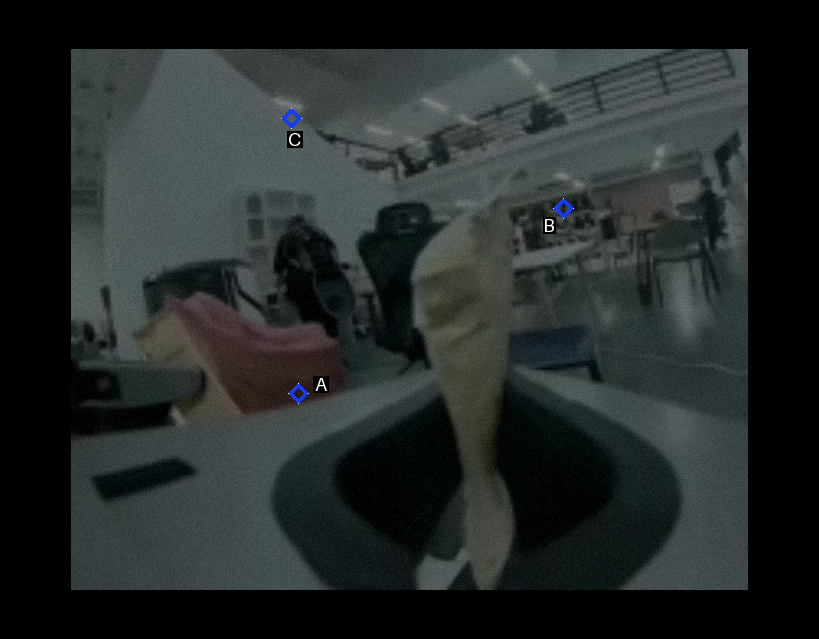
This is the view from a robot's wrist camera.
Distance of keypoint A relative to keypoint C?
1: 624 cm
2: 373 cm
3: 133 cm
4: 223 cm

2

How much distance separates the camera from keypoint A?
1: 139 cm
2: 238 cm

1

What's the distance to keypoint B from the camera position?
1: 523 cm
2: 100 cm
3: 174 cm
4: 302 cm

1

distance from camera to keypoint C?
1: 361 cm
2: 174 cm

1

